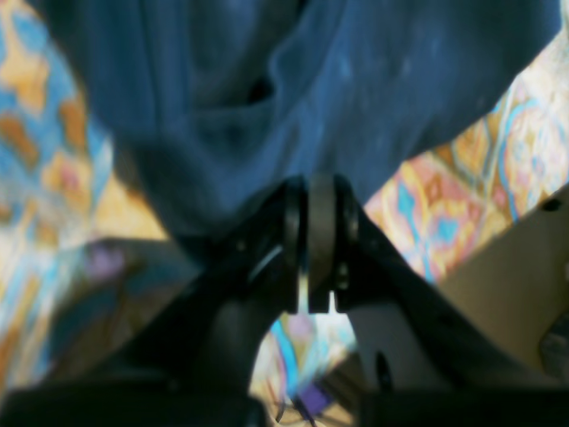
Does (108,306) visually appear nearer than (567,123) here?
Yes

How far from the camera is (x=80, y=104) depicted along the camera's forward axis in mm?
99

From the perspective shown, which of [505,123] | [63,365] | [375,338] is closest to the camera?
[375,338]

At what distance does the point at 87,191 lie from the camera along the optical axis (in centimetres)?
9.9

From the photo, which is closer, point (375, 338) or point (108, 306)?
point (375, 338)

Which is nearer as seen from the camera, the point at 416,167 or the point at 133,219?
the point at 133,219

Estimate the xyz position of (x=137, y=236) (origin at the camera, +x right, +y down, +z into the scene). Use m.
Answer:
(-0.045, 0.007, 0.104)

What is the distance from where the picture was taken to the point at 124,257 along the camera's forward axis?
10.3 cm

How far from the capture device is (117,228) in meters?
0.102

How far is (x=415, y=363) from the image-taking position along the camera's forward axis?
5.8 centimetres

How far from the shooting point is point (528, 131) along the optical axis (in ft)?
0.597

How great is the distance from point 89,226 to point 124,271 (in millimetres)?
16

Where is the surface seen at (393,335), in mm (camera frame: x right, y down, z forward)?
(23, 26, 66)

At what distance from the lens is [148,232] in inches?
4.10

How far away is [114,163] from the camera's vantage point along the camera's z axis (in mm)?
101

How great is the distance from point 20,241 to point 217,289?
6.1 cm

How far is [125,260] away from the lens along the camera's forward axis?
0.103 meters

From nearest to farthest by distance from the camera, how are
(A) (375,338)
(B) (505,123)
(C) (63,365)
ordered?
(A) (375,338), (C) (63,365), (B) (505,123)

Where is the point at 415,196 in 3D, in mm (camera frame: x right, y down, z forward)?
(63, -8, 148)

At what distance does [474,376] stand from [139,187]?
0.315ft

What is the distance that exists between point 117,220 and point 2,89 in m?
0.044
